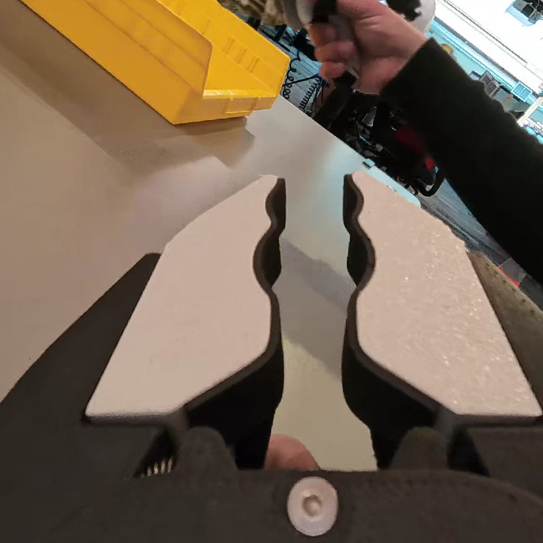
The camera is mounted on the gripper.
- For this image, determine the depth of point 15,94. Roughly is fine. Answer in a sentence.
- The camera is separated from point 15,94 by 35 centimeters.
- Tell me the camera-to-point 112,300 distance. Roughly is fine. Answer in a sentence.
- Point 112,300 is at a depth of 9 centimeters.
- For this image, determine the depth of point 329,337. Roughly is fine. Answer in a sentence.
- In camera coordinates, point 329,337 has a depth of 34 centimeters.
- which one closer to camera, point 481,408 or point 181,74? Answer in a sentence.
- From the camera's viewpoint, the closer of point 481,408 and point 181,74 is point 481,408.
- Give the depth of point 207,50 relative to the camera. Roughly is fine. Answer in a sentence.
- Point 207,50 is at a depth of 39 centimeters.
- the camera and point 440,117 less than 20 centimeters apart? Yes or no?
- No
